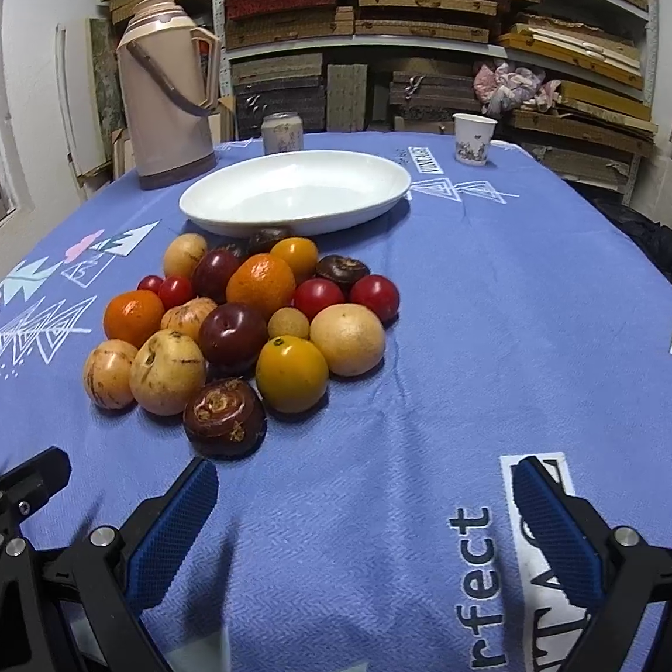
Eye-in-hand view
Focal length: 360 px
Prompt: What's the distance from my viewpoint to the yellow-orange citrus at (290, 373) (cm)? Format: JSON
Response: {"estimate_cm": 16.6}

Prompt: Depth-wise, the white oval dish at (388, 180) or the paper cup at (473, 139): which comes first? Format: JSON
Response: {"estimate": "white oval dish"}

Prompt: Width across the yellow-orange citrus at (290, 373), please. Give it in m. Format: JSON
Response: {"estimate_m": 0.036}

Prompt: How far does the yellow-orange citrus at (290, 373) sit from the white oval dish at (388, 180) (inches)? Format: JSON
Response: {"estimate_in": 12.6}

